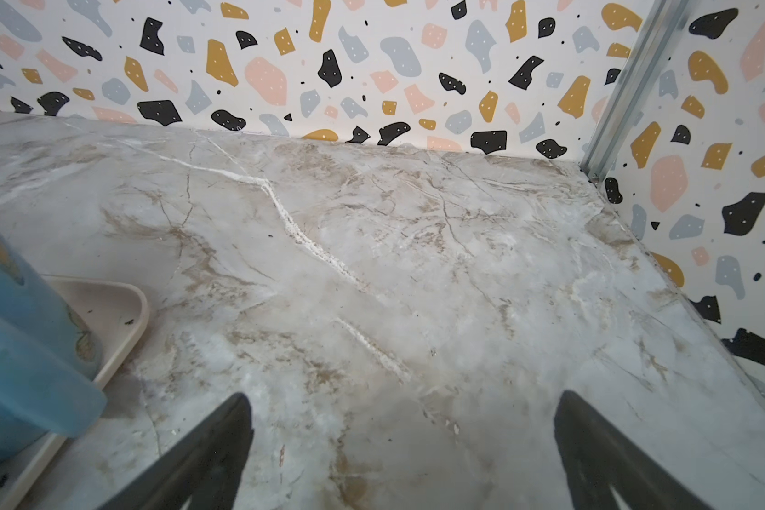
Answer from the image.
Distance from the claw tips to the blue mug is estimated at 149 mm.
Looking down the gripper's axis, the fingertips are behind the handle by 26 mm.
